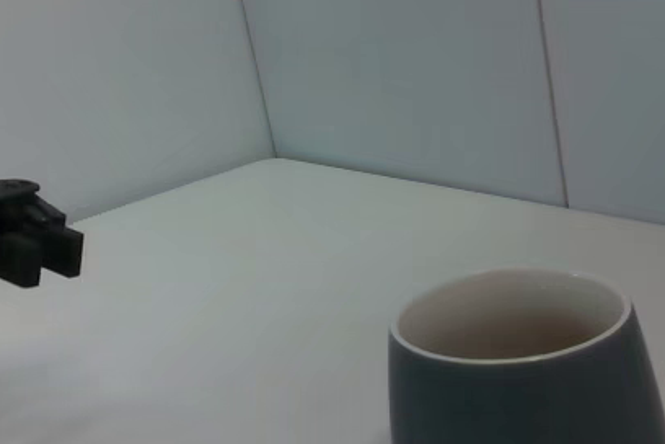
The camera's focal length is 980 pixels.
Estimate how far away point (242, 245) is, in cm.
76.3
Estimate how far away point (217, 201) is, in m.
0.903
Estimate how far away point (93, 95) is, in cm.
95.1
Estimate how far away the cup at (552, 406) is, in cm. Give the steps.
Actual size ≈ 8.9 cm
Opposite edges: (390, 406), (662, 406)
Size in pixels = 662 - 390 = 272 px
Depth = focal length * actual size / size in pixels = 980 * 8.9 / 272 = 32.1 cm
